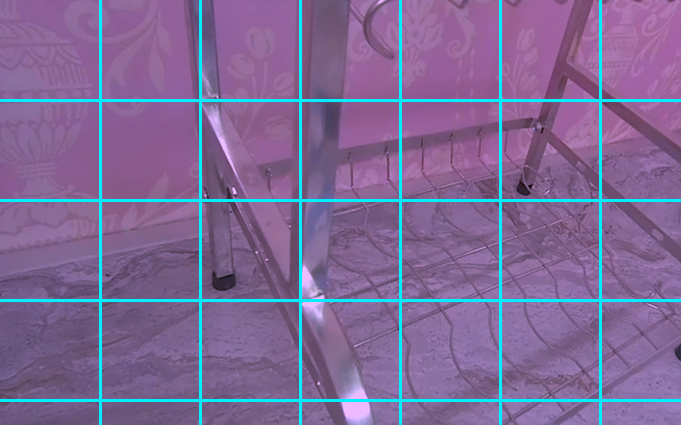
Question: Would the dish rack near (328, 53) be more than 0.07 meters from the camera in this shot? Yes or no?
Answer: yes

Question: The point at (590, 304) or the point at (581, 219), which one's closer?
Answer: the point at (590, 304)

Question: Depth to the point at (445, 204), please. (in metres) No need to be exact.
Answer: approximately 0.54 meters

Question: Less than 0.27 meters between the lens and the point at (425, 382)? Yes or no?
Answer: no

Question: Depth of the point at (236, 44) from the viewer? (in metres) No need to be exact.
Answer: approximately 0.44 meters

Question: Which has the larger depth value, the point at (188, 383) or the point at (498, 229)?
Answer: the point at (498, 229)

